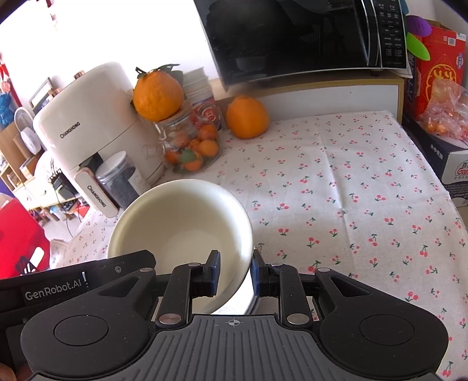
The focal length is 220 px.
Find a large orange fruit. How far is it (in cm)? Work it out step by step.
Location: (247, 119)
Endpoints: (231, 102), (262, 133)
Span in the image = sqrt((262 - 231)^2 + (133 - 102)^2) = 44 px
Actual span ≈ 9.7 cm
Distance from the camera = focal length * actual span / span in the image = 220 * 9.7 / 44 = 48.5 cm
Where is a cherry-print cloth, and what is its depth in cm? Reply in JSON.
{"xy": [343, 193], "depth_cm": 30.4}
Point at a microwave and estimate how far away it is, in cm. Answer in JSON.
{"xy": [256, 39], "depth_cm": 36.3}
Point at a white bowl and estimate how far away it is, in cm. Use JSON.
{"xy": [181, 220], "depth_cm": 17.7}
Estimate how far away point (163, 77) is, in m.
0.338
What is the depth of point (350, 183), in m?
0.314
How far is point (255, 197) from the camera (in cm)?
35.1
